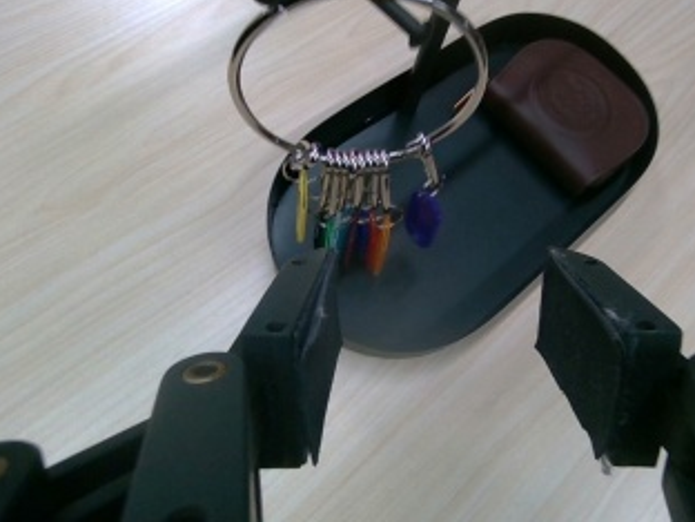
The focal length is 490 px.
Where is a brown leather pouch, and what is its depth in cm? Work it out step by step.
Position in the image: (573, 114)
Endpoints: (515, 56), (622, 164)
Apparent size = sqrt((622 - 515)^2 + (164 - 56)^2) = 152 px
Real size ≈ 10.4 cm
Distance = focal length * real size / apparent size = 490 * 10.4 / 152 = 33.5 cm
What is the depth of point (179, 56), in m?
0.324
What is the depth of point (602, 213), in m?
0.324
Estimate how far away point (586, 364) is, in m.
0.083
